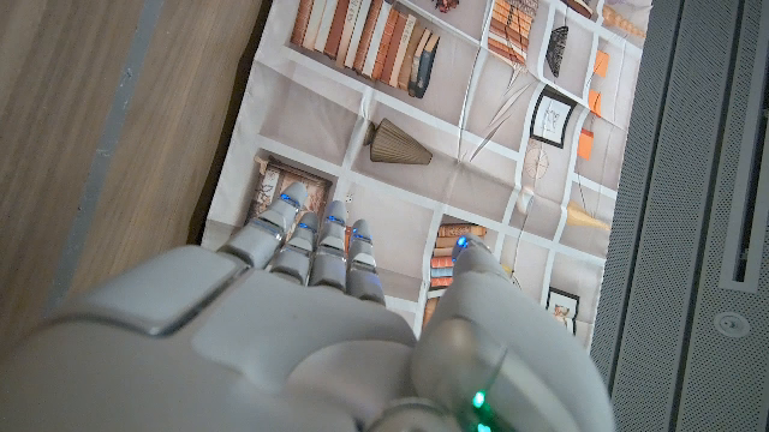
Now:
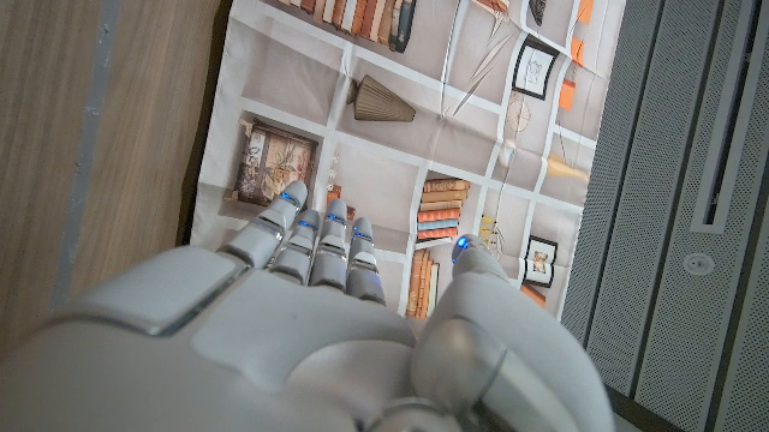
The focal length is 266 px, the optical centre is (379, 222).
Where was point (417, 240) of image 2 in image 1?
[430, 288]
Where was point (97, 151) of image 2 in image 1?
[104, 193]
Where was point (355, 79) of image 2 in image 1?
[373, 122]
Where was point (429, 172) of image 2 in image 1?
[444, 216]
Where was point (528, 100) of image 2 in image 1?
[546, 148]
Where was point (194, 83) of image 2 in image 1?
[213, 121]
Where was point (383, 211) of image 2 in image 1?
[396, 255]
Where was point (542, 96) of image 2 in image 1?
[560, 144]
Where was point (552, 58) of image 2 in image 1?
[569, 108]
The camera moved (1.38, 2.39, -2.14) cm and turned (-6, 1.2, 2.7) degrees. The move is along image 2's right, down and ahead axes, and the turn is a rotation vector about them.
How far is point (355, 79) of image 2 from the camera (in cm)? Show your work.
Same point in image 1: (373, 122)
Lens distortion: small, but non-square pixels can throw off triangulation
Estimated depth ≈ 47.7 cm
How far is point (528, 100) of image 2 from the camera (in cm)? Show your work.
Same point in image 1: (546, 148)
Lens distortion: small, but non-square pixels can throw off triangulation
Estimated depth ≈ 59.9 cm
